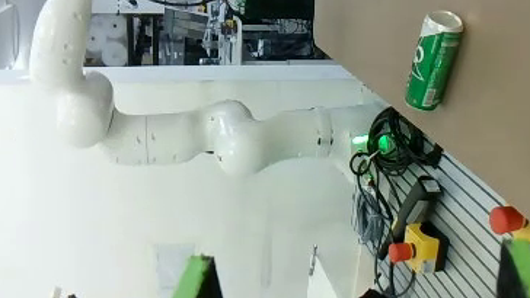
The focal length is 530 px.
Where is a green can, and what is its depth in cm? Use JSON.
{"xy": [440, 38], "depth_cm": 66.2}
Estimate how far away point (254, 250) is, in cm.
212.8
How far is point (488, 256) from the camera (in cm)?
82.0
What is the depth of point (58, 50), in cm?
91.8
